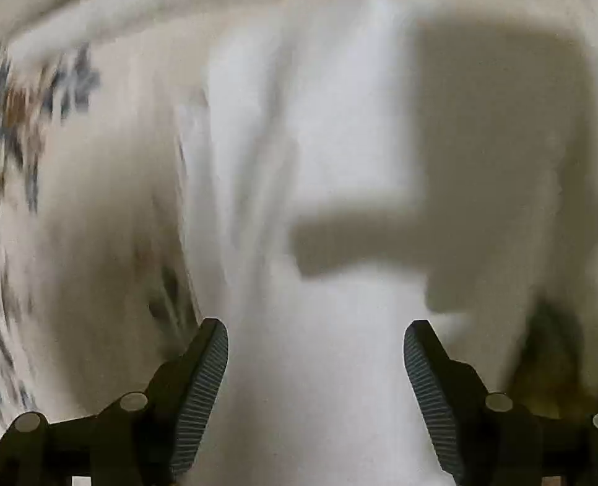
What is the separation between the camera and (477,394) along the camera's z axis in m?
0.076

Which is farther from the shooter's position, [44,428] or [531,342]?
[531,342]

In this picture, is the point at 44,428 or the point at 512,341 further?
the point at 512,341

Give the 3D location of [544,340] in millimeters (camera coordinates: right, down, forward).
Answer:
(76, 31, 100)

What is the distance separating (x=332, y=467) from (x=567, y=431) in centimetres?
9.1

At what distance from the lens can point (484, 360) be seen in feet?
0.351

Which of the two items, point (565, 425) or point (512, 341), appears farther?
point (512, 341)

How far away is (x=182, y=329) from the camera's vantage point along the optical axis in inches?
5.42

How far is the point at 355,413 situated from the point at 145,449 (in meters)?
0.076

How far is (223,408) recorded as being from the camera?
0.136m

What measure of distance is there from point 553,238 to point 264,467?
13.3cm

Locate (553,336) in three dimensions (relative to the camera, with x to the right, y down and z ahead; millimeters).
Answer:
(79, 30, 99)

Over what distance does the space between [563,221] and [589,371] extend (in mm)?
53

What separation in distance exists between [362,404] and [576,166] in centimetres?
10.1

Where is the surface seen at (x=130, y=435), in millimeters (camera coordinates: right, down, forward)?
(-33, 38, 64)

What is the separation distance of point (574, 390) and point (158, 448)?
0.126m

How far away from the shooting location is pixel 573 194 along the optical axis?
3.56 inches

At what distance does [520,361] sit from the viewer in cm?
10.3

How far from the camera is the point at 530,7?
8.7 cm

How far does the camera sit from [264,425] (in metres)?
0.131

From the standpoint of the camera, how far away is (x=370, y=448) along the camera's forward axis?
0.122 meters
